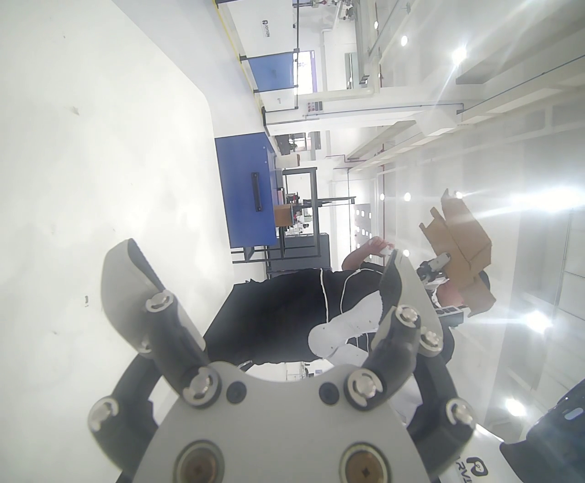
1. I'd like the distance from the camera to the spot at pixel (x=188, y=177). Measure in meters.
0.487 meters.
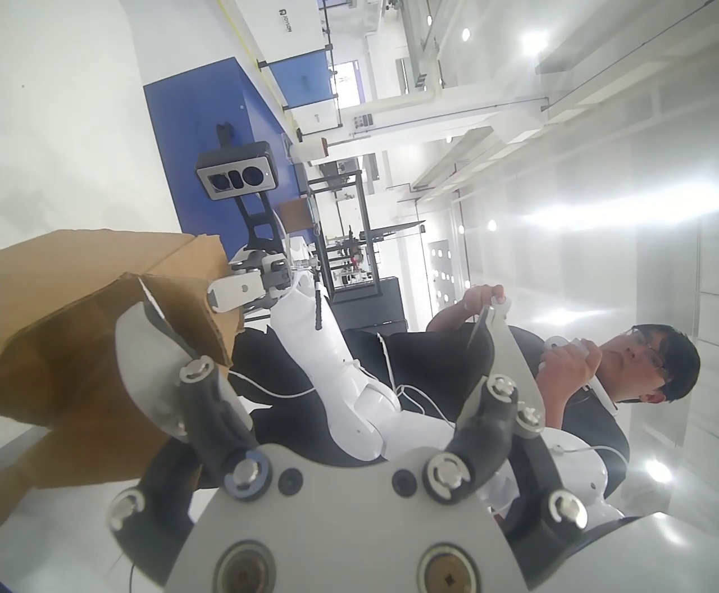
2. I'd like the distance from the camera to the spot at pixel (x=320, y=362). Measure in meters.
0.438 meters.
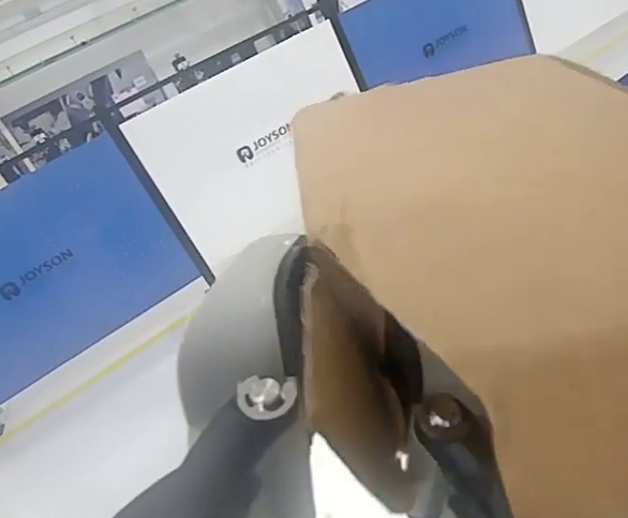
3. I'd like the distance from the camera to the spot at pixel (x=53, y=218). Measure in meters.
2.851 meters.
